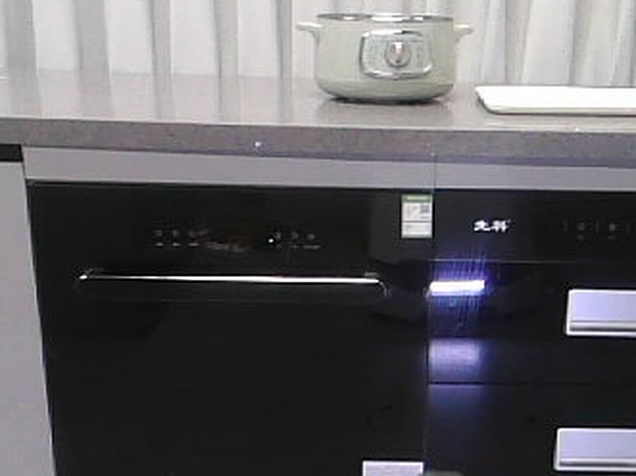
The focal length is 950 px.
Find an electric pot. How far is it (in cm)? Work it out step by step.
Pixel: (373, 54)
Edges: (316, 57), (454, 57)
Size in pixels = 454 − 316 = 138 px
Physical size ≈ 23.0 cm
Depth = focal length × physical size ÷ size in pixels = 950 × 23.0 ÷ 138 = 158.3 cm
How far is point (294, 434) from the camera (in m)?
1.51
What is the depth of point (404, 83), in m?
1.55
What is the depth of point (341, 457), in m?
1.53
